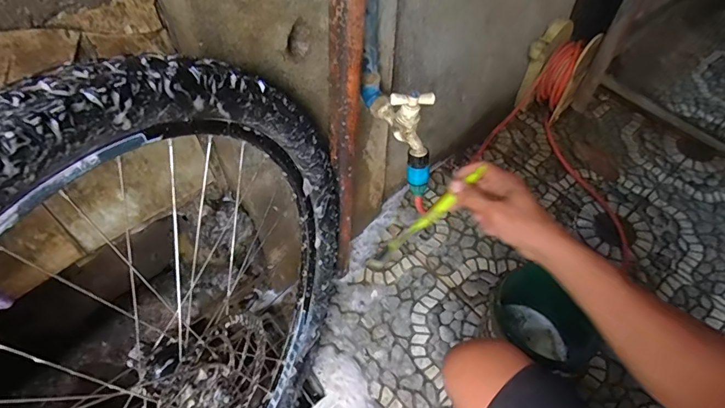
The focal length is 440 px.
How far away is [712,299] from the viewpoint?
0.893 meters

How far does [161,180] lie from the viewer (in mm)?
611

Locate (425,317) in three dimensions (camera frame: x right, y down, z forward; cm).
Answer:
(12.8, 22.9, 88.2)

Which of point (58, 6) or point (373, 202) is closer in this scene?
point (58, 6)

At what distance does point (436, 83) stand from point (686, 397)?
27.37 inches

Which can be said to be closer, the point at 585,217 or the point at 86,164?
the point at 86,164

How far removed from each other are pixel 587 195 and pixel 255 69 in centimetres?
87.9

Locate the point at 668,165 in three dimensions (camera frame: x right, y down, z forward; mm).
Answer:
(790, -98, 1129)

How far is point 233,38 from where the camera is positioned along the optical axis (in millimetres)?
468

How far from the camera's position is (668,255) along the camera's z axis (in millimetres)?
960

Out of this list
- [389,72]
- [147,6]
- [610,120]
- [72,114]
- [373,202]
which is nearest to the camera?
[72,114]

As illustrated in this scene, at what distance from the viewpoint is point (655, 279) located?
3.033ft

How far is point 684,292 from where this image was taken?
906 millimetres

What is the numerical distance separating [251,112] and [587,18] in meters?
1.075

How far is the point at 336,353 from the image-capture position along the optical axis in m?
0.836

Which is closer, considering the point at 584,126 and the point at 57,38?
the point at 57,38

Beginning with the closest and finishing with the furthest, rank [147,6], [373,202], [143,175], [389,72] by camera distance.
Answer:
[147,6] → [143,175] → [389,72] → [373,202]

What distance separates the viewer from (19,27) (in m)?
0.408

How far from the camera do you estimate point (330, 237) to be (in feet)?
2.349

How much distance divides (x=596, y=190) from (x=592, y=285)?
2.324ft

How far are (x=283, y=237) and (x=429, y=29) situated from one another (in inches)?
18.31

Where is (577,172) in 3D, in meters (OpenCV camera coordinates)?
(0.542, -0.080, 1.105)

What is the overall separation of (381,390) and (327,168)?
1.412 feet
